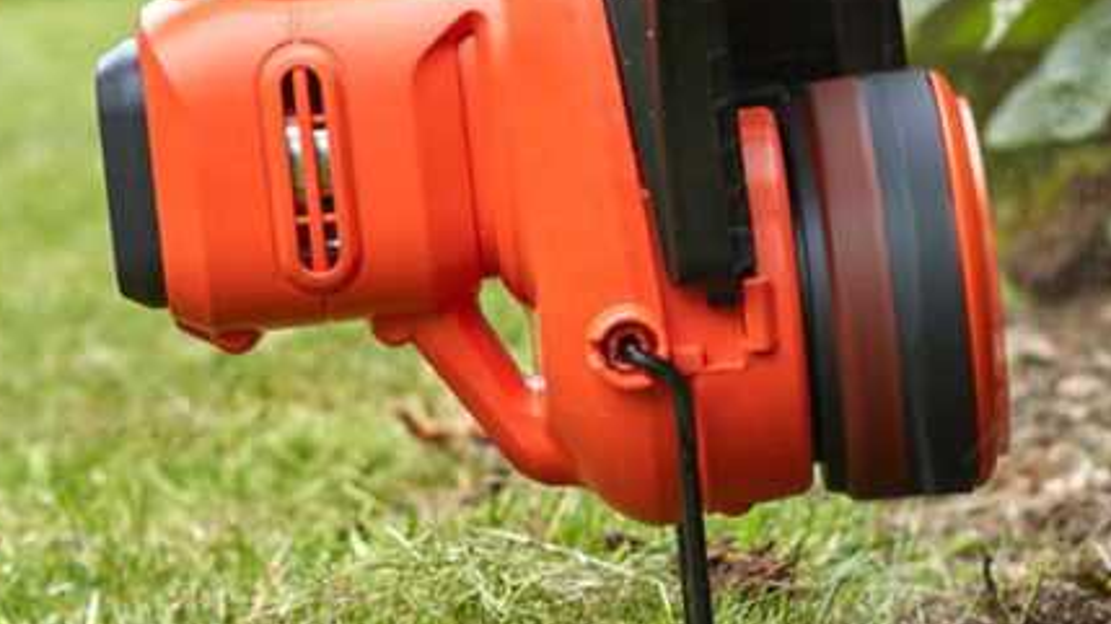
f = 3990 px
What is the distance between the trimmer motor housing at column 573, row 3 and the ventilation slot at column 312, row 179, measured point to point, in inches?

2.8 in

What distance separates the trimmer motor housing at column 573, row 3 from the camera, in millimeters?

843 mm

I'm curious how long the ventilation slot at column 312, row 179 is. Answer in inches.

1.9 in

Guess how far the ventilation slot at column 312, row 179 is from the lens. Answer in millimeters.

862 mm

